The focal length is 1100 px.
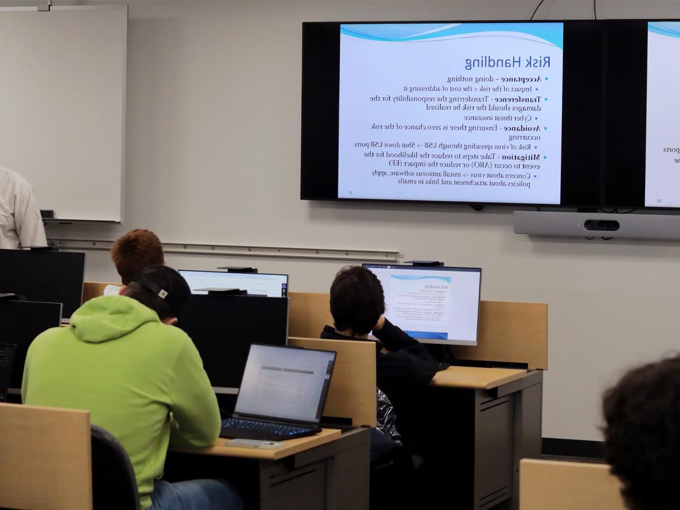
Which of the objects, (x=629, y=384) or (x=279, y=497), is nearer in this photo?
(x=629, y=384)

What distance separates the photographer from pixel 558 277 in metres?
5.84

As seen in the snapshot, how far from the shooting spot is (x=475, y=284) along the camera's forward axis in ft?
15.0

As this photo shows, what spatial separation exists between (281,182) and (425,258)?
3.07 ft

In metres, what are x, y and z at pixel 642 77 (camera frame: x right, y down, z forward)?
(1.52, -0.89, 5.55)

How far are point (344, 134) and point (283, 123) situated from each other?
0.39 metres

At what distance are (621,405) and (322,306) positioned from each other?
3.06m

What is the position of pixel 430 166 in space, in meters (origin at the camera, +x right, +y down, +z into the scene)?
(0.49, -0.48, 5.93)

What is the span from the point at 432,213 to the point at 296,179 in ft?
2.64

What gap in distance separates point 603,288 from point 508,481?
168 centimetres

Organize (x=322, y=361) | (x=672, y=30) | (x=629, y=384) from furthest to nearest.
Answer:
1. (x=672, y=30)
2. (x=322, y=361)
3. (x=629, y=384)

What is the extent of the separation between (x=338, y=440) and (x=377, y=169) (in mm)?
2969

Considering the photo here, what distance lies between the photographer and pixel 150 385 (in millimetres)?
2713

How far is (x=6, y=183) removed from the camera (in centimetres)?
525

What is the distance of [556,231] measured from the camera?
18.8 ft

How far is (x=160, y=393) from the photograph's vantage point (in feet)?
8.95

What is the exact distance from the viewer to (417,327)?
4.66 metres

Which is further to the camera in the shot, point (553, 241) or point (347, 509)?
point (553, 241)

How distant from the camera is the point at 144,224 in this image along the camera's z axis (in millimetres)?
6480

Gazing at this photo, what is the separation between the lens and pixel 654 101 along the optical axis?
555 cm

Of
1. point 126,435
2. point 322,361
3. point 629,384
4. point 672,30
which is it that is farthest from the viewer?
point 672,30

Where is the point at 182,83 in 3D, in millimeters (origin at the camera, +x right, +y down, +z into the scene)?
(-909, -987, 6359)

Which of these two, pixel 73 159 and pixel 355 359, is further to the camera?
pixel 73 159
